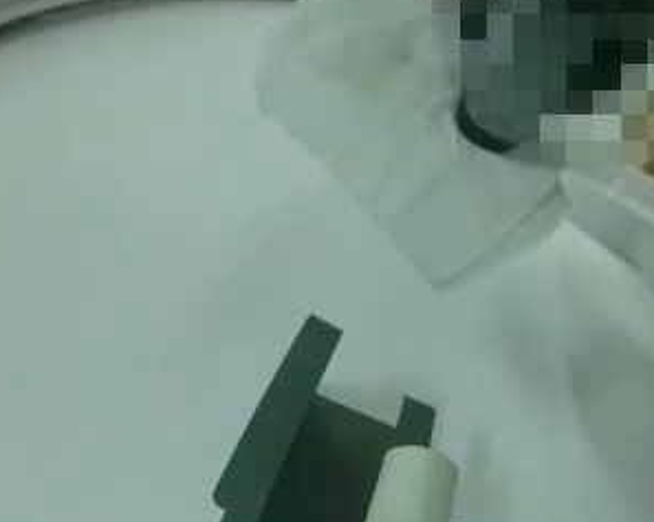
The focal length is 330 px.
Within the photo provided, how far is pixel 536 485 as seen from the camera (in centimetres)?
21.8

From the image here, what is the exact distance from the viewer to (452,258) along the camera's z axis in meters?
0.120

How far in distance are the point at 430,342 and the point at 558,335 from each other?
0.717 ft

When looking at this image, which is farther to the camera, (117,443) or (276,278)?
(276,278)

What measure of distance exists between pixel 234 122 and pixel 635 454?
794 mm

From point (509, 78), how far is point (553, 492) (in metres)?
0.331

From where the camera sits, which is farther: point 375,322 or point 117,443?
point 375,322

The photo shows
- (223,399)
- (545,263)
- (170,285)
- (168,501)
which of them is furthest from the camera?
(545,263)

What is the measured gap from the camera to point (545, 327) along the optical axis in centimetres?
39.0

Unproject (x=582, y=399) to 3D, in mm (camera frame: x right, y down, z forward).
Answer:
(312, 150, 309)

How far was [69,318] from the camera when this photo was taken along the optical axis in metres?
0.254

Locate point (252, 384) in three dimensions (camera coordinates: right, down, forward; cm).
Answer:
(-6.1, 9.3, 24.7)

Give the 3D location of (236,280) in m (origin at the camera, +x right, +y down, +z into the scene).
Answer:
(-0.087, 0.017, 0.325)

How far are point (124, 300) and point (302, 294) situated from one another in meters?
0.164

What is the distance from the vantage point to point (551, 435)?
0.264 meters

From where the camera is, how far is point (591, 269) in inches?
22.39

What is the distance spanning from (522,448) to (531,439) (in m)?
0.018

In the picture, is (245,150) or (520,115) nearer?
(520,115)

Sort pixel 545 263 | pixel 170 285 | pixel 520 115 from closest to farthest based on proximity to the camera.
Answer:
pixel 520 115 → pixel 170 285 → pixel 545 263

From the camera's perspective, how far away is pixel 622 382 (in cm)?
35.0

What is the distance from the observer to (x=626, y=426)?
291 millimetres

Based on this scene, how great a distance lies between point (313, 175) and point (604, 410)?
0.519 metres

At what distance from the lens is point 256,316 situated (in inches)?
11.78
